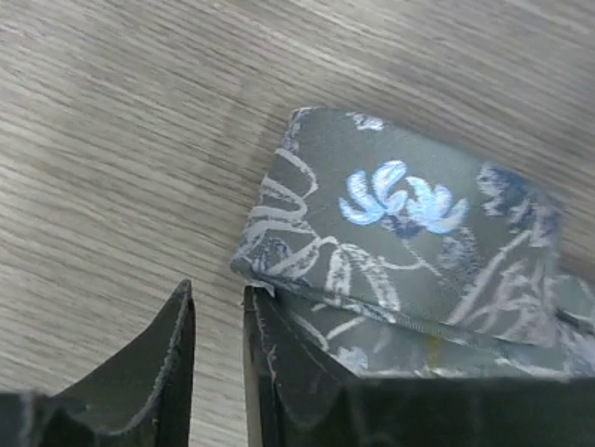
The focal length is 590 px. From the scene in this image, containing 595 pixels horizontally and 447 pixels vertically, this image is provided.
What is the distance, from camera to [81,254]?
16.6 cm

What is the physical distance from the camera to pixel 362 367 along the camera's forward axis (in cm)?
14.3

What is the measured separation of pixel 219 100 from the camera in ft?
0.555

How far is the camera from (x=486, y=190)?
5.53 inches

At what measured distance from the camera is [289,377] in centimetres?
8.9

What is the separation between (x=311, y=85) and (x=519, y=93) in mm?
64

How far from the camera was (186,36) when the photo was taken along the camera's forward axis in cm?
16.5

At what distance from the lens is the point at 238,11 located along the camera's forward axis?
6.60 inches

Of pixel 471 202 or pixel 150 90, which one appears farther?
pixel 150 90

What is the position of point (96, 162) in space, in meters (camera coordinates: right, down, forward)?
(-0.058, -0.018, 0.164)

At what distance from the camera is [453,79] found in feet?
0.596

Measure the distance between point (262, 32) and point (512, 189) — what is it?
81 mm

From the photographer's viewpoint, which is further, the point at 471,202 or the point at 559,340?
the point at 559,340

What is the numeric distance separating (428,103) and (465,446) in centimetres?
15.8

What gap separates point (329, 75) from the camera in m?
0.174

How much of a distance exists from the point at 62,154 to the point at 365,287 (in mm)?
93

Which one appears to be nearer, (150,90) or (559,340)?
(150,90)

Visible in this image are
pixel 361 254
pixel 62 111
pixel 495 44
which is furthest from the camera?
pixel 495 44

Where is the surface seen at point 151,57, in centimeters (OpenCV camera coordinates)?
(-4.2, -4.7, 16.4)

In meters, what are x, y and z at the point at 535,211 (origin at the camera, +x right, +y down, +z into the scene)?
(0.057, -0.003, 0.149)

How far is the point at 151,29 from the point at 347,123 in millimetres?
68

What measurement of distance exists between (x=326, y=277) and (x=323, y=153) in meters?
0.028

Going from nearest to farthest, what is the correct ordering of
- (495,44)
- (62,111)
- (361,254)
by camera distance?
1. (361,254)
2. (62,111)
3. (495,44)
